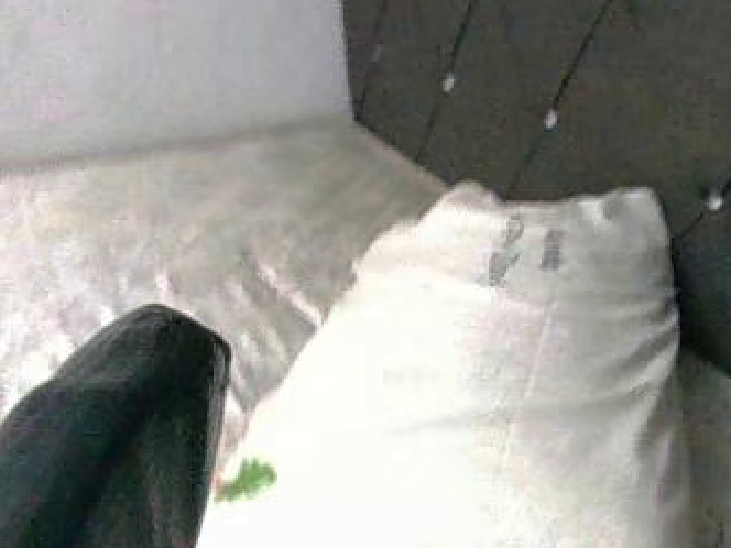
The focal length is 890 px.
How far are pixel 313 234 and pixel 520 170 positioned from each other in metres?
0.289

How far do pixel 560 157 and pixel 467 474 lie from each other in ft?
1.889

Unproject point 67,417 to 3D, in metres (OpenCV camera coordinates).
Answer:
(-0.024, 0.012, 0.075)

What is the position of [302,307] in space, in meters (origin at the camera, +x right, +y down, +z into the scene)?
(-0.069, 0.039, 1.028)

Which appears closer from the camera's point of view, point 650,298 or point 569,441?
point 569,441

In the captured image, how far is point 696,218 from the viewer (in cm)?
82.1

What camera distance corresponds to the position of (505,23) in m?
1.074

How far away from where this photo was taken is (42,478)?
6.8 cm

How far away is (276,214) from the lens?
1.272 metres

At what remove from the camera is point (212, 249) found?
1.179 metres

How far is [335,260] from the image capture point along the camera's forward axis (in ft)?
3.714

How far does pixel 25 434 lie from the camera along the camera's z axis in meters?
0.073

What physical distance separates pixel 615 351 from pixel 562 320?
0.045 meters

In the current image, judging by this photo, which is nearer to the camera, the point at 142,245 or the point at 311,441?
the point at 311,441

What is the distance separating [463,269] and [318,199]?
0.616 meters

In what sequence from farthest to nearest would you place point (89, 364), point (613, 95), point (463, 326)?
point (613, 95) → point (463, 326) → point (89, 364)

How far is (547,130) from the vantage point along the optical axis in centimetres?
103.2

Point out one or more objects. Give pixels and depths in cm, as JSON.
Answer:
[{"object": "pillow", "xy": [476, 502], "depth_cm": 51.1}]
